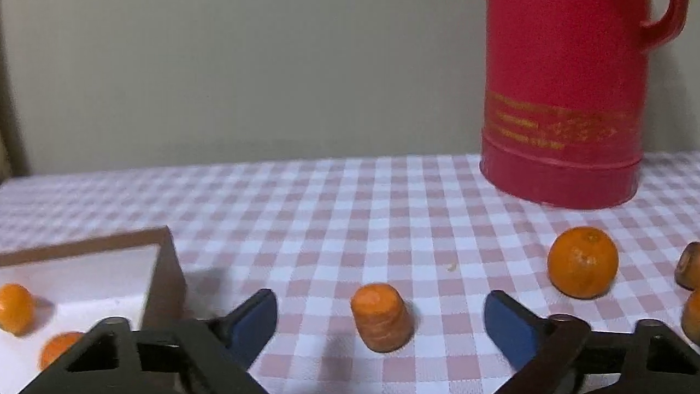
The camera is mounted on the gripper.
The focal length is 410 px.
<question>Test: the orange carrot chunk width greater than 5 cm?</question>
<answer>no</answer>
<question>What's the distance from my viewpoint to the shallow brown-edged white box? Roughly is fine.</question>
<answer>around 19 cm</answer>
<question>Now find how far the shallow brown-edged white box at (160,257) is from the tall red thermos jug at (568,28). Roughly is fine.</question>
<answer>around 30 cm</answer>
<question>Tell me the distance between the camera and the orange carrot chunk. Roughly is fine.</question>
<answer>around 18 cm</answer>
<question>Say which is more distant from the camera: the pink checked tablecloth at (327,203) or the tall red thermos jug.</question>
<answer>the pink checked tablecloth</answer>
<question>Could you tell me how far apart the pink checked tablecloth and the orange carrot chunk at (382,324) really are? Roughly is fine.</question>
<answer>around 17 cm</answer>
